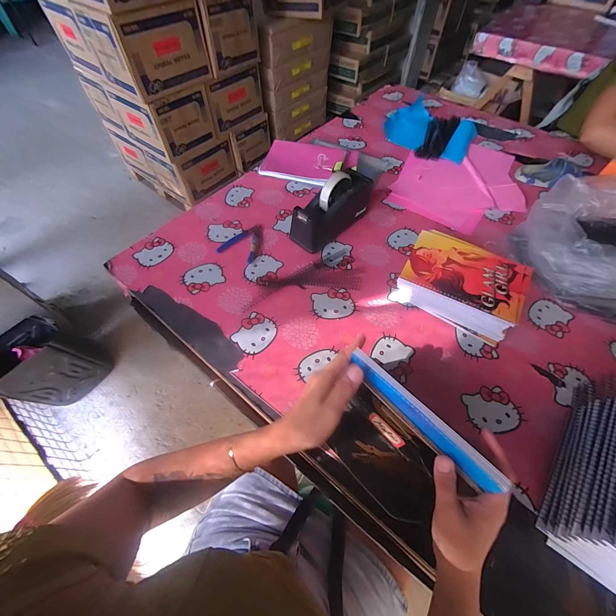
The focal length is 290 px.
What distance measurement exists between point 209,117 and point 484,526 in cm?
213.9

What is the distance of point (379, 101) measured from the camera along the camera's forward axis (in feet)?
3.533

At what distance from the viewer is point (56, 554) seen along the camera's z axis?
0.630 feet

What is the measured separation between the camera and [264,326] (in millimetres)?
545

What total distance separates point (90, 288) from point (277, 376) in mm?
1753

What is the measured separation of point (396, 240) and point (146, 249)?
57.8 cm

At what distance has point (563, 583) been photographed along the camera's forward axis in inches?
13.87

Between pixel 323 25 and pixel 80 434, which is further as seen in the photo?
pixel 323 25

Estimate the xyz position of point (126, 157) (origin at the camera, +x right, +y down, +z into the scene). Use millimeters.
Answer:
(-1389, -1153, 2203)

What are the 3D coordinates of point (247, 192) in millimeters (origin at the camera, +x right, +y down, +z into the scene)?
(-161, -310, 771)

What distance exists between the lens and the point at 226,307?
22.32 inches

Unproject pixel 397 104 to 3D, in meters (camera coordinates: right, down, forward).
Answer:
(0.331, -0.751, 1.058)

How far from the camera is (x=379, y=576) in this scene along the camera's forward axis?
48.1 cm

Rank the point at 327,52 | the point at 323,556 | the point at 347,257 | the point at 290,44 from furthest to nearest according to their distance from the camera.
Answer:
the point at 327,52 → the point at 290,44 → the point at 347,257 → the point at 323,556

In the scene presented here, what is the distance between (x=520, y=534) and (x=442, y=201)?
2.274 feet

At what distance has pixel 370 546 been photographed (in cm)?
51.9

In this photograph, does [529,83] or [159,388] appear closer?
[159,388]

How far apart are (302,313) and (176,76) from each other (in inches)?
65.44

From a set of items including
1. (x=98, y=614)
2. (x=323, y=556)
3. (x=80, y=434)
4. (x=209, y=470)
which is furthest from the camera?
(x=80, y=434)

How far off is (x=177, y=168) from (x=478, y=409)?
195.7cm

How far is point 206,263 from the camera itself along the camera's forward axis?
0.632m

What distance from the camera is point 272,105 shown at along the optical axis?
206.4cm

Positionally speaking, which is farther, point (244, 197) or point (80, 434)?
point (80, 434)
